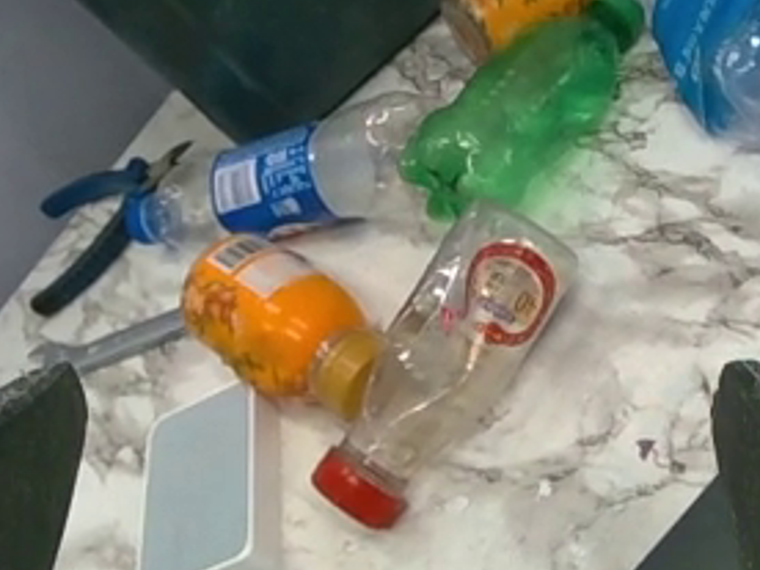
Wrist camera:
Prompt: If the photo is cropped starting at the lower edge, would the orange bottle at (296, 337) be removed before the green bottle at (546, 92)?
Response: Yes.

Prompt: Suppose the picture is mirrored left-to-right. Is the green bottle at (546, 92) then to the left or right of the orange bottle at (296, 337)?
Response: Left.

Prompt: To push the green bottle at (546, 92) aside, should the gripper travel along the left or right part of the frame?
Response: Right.

